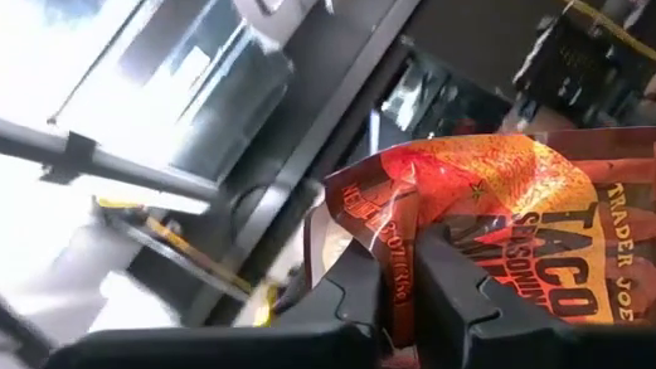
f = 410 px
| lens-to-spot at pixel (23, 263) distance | 2.73 m |
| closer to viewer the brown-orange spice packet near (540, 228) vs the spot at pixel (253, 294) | The brown-orange spice packet near (540, 228) |
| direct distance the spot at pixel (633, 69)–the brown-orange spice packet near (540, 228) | 2.50 m |
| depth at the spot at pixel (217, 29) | 2.44 m |
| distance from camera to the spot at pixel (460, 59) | 3.37 m |
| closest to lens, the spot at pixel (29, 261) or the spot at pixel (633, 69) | The spot at pixel (633, 69) |
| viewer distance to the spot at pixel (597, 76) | 2.00 m |
